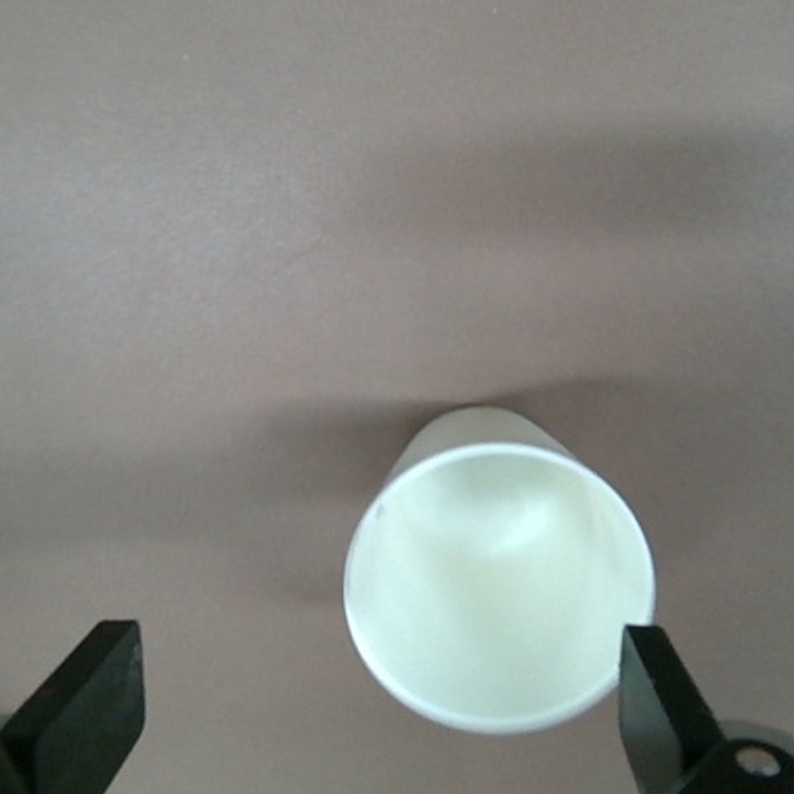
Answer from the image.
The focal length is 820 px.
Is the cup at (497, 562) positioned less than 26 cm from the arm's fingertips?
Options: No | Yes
Yes
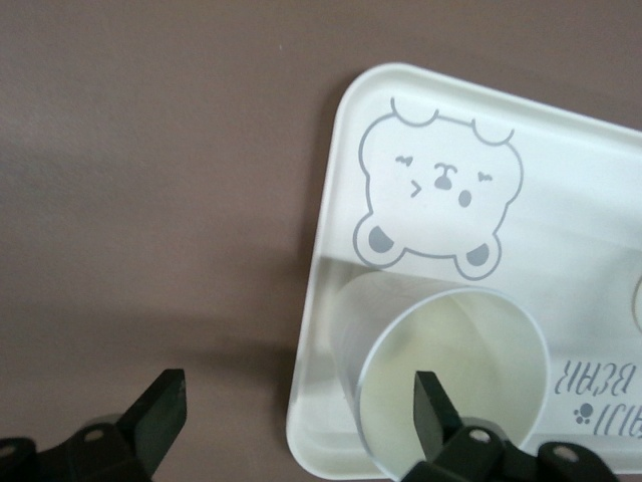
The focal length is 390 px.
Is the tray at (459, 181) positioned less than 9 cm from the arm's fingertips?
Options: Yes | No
No
